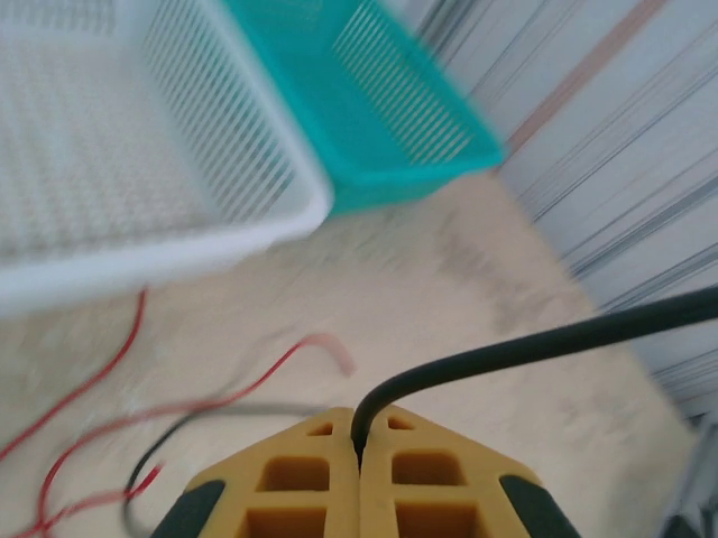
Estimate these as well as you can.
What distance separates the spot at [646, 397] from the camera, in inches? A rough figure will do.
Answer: 22 in
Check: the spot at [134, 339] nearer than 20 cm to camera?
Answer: No
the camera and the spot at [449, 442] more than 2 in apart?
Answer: Yes
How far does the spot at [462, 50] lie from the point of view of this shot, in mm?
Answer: 743 mm
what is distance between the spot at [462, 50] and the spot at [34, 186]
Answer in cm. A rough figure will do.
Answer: 67 cm
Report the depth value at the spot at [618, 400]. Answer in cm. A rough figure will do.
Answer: 52 cm
